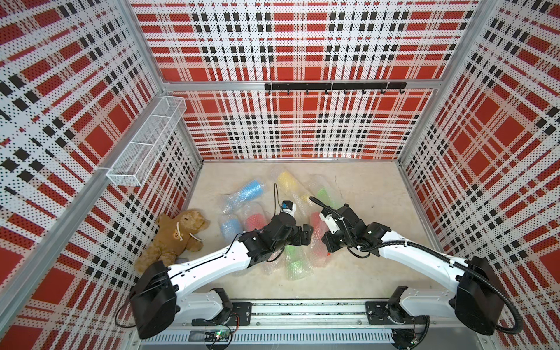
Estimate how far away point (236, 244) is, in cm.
55.2
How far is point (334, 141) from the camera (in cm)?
120.1
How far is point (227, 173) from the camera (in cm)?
117.6
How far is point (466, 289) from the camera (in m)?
0.404
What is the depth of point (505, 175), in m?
0.669
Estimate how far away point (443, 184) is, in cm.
94.5
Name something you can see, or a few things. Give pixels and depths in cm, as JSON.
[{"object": "blue glass in bubble wrap", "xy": [253, 188], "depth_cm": 101.0}]
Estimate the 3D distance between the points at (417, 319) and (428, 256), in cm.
41.4
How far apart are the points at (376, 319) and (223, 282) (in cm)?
56.8
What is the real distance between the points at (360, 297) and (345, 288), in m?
0.061
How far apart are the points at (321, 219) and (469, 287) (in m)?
0.441
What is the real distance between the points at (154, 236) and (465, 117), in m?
1.313
